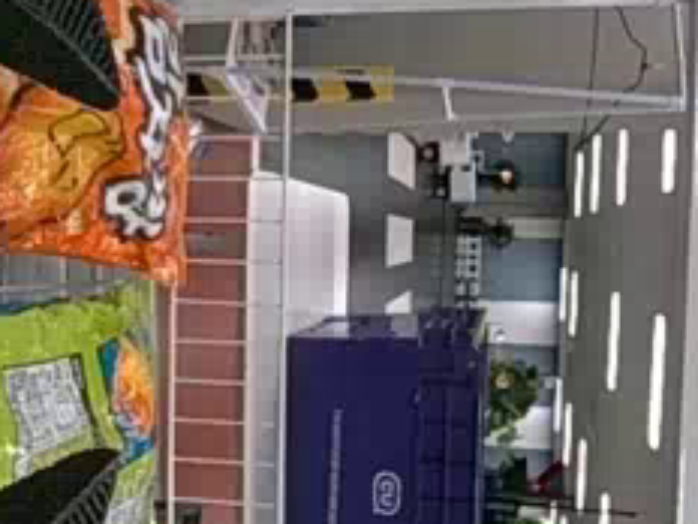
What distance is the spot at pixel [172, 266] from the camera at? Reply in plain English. The range from the camera to the spot at pixel [172, 266] is 0.395 metres.
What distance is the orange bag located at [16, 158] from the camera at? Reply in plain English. The range from the camera to the orange bag located at [16, 158] is 0.246 metres.
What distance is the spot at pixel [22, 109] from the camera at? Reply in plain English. The range from the camera to the spot at pixel [22, 109] is 0.238 metres.
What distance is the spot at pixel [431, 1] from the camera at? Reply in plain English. The range from the camera to the spot at pixel [431, 1] is 0.410 metres.
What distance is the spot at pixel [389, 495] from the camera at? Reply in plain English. The range from the camera to the spot at pixel [389, 495] is 1.055 metres.
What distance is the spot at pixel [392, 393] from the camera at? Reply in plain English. The range from the camera to the spot at pixel [392, 393] is 1.047 metres.
